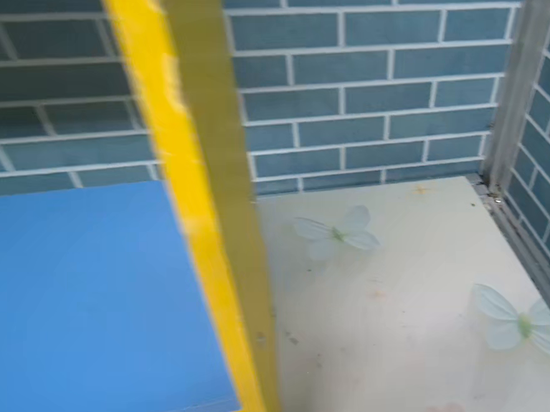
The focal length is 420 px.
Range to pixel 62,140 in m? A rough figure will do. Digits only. 0.57
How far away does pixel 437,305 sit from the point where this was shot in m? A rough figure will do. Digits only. 0.42
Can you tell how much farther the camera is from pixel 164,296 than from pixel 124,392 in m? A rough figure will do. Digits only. 0.05
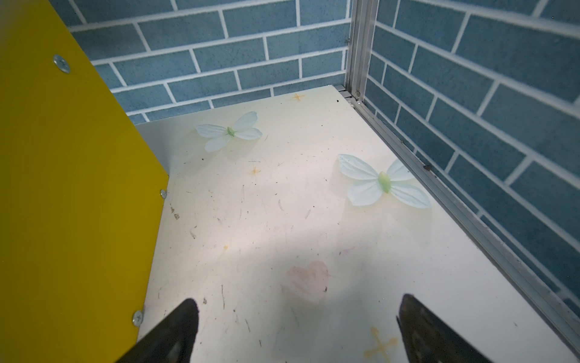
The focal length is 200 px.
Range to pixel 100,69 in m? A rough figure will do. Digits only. 0.33
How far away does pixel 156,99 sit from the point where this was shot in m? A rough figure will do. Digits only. 0.37
